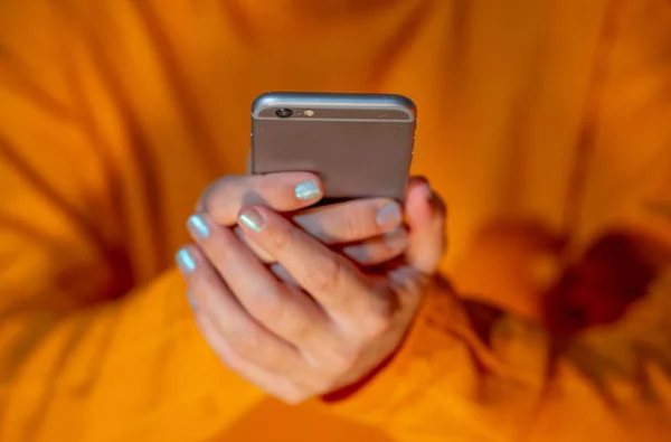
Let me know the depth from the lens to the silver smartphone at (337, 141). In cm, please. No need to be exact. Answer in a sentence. The z-distance from the camera to the silver smartphone at (337, 141) is 46 cm.
